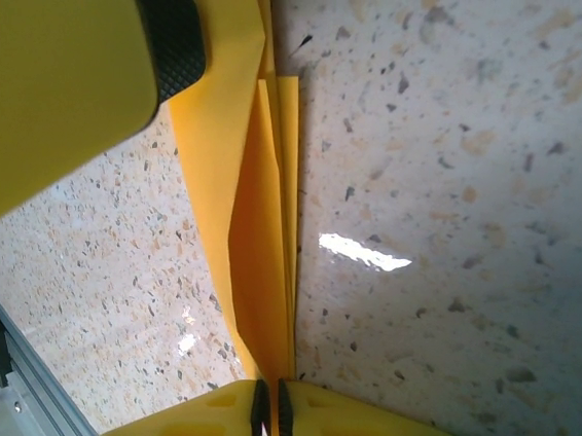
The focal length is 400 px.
What's the spacing between the jaw tips and the paper seen at <235, 118>? Round it. Reply in plain English. -> Measured at the fingertips, my distance to the paper seen at <235, 118> is 6 centimeters.
